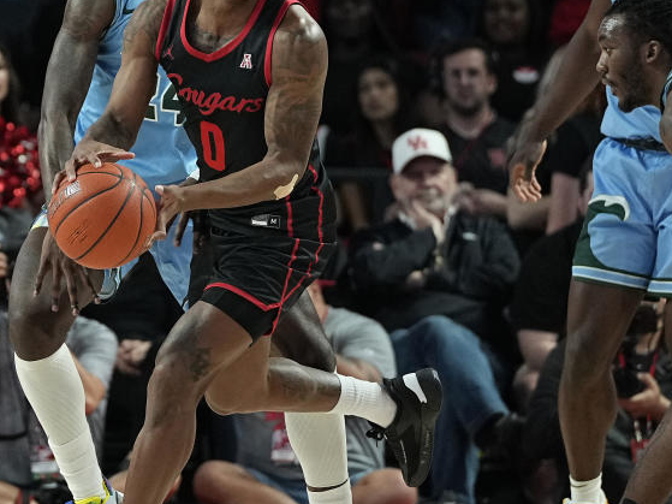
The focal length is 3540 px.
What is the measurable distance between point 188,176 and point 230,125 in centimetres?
140

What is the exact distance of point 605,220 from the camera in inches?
427

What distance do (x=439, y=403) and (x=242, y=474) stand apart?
3.50 meters

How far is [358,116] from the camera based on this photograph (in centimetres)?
1780

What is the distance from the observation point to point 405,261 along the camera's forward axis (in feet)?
50.6

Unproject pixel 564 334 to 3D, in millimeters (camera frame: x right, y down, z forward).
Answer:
(948, 344, 14698)

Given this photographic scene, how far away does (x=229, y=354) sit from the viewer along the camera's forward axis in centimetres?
898

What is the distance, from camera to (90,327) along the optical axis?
14.6 m

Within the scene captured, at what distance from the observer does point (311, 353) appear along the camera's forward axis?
10.3 metres

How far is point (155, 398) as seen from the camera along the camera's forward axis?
8839mm

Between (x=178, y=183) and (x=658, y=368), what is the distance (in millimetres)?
3915

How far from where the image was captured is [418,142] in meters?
15.6

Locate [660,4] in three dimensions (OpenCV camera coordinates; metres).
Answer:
(0.84, -0.64, 9.14)

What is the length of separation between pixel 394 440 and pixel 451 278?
16.1 ft

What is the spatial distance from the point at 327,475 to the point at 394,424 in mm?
495

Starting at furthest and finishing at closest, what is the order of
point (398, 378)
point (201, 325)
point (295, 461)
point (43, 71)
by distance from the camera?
point (43, 71)
point (295, 461)
point (398, 378)
point (201, 325)

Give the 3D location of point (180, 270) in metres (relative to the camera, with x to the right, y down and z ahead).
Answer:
(-0.47, 0.05, 10.67)

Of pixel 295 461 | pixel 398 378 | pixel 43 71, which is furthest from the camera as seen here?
pixel 43 71

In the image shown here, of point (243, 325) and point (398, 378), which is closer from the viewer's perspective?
point (243, 325)

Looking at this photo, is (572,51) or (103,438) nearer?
(572,51)

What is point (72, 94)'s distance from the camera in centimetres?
1033

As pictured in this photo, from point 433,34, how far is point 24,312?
1089cm

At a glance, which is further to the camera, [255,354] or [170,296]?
[170,296]
